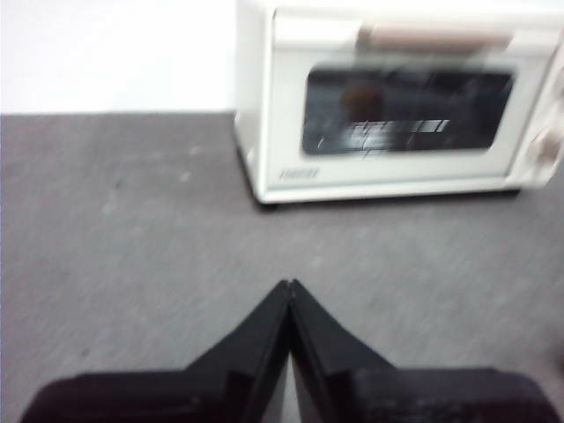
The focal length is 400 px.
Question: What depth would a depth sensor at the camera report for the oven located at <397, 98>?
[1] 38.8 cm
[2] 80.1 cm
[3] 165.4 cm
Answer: 1

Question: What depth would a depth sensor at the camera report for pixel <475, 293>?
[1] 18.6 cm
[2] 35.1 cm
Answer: 2

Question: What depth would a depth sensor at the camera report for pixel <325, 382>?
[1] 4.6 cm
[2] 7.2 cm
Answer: 2

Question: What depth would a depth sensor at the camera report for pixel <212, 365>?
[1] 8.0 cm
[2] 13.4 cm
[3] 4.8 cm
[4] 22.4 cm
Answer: 1

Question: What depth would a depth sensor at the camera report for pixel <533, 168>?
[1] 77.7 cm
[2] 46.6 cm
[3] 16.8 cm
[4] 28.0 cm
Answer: 2

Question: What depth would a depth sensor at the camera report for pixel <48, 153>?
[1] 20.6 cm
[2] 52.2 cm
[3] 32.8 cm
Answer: 2

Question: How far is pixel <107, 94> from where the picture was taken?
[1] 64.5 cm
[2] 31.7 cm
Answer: 1

